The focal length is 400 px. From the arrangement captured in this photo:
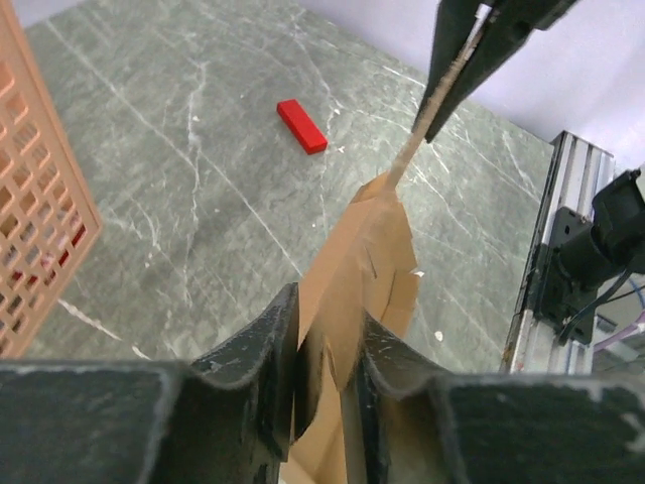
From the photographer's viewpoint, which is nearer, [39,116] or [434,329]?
[39,116]

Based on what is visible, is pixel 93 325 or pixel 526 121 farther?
pixel 526 121

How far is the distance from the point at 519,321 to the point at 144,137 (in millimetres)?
484

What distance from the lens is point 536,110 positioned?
0.669m

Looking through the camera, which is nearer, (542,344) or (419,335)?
(419,335)

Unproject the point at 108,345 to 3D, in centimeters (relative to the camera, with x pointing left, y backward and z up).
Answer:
(18.4, -33.8, -8.7)

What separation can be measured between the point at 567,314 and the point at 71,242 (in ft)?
1.739

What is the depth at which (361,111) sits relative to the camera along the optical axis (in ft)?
1.883

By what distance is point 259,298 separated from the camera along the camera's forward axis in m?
0.391

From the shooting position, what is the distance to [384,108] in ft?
1.932

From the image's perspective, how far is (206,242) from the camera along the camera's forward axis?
0.409m

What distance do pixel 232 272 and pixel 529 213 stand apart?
1.359ft

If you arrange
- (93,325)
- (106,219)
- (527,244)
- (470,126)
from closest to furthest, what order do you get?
(93,325), (106,219), (527,244), (470,126)

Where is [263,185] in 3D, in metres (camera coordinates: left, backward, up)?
(0.068, -0.463, 0.070)

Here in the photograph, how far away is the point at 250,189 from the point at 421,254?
0.703 ft

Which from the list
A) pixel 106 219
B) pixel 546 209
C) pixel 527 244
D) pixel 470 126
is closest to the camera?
pixel 106 219

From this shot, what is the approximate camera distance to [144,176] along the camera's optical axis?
0.432 meters

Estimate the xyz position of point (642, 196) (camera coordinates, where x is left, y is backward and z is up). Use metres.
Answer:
(-0.314, -0.382, 0.047)

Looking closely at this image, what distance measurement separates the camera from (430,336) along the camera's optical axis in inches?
16.31

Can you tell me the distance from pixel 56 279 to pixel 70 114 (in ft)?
0.724

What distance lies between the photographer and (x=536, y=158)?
24.22 inches

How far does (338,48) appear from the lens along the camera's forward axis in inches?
25.24

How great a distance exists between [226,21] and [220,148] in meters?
0.267
